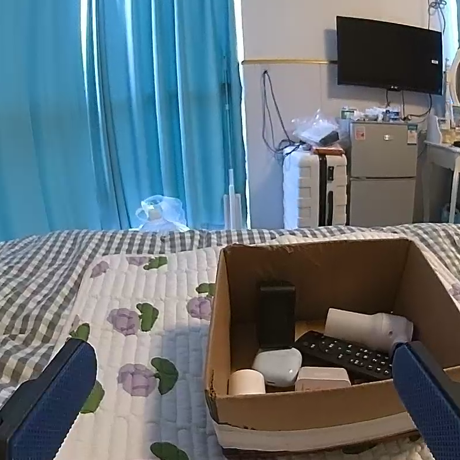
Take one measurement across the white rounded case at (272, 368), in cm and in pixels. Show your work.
True size: about 4.8 cm
Opposite edges: (252, 368), (300, 368)
Size in pixels = 300 - 252 = 48 px
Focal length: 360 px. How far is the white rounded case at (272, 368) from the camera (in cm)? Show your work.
Distance = focal length * true size / size in pixels = 360 * 4.8 / 48 = 36.0 cm
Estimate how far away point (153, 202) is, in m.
2.141
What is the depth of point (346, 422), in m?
0.239
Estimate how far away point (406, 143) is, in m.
1.752
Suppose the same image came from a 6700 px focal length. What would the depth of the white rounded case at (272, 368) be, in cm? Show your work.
Distance = focal length * true size / size in pixels = 6700 * 4.8 / 48 = 670.0 cm
